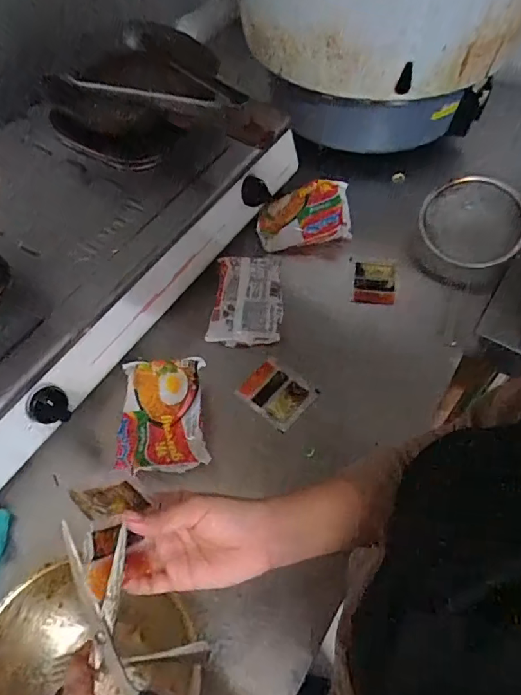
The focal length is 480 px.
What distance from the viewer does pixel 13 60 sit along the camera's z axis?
2.356ft

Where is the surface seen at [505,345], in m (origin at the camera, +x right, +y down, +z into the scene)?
(0.324, -0.003, 0.640)

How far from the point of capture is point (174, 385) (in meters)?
0.584

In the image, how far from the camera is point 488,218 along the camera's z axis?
780mm

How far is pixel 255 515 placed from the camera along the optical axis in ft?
1.100

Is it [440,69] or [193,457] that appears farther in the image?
[440,69]

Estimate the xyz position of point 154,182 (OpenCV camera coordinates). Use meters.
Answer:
(-0.150, -0.235, 0.686)

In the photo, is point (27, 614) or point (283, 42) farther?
point (283, 42)

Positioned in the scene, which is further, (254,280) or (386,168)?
(386,168)

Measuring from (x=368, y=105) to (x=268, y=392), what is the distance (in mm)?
490

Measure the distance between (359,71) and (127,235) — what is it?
1.297 ft

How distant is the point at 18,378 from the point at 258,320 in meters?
0.297

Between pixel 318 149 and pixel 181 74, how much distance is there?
25.6 centimetres

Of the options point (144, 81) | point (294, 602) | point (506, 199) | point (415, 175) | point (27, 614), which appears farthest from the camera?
point (415, 175)

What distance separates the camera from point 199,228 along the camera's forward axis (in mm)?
687

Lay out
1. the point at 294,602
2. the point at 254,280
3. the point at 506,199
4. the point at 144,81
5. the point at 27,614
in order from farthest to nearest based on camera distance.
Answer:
the point at 144,81, the point at 506,199, the point at 254,280, the point at 294,602, the point at 27,614

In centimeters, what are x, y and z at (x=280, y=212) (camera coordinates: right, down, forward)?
(3.0, -20.7, 74.0)

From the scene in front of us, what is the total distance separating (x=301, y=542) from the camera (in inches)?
13.75

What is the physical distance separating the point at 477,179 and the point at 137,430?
2.043 feet

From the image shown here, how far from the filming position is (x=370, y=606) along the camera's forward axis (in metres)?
0.345

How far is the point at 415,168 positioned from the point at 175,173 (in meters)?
0.488

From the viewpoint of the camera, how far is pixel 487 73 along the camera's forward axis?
723mm

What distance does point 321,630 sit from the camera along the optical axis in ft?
1.602
